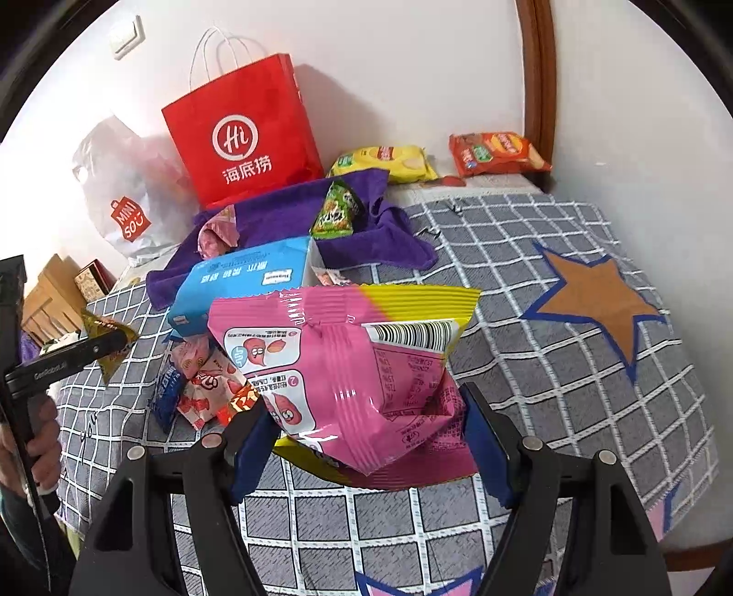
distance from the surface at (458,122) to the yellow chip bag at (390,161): 19.4 cm.
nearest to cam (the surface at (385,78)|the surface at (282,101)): The surface at (282,101).
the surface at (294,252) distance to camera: 25.0 cm.
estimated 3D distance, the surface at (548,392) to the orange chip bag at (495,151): 45.8 cm.
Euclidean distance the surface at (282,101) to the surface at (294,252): 28.2 cm.
